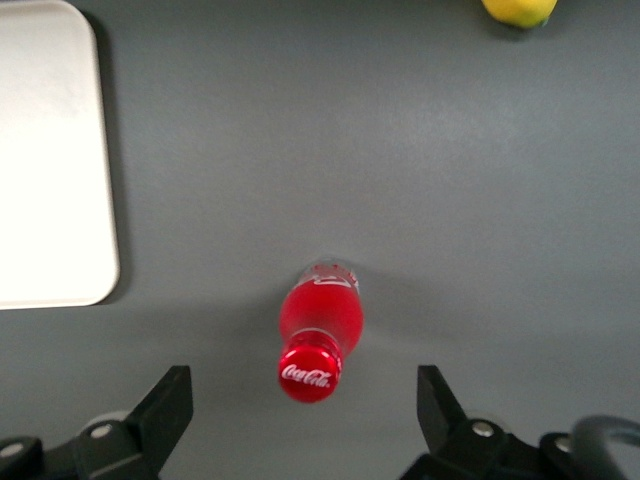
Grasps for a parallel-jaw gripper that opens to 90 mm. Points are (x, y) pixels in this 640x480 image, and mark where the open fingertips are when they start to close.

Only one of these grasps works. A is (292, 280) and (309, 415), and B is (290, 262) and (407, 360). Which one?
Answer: A

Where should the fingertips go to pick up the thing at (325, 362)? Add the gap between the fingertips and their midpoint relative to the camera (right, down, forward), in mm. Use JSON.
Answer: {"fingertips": [[265, 338], [364, 357]], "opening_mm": 49, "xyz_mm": [-5, 52, 188]}

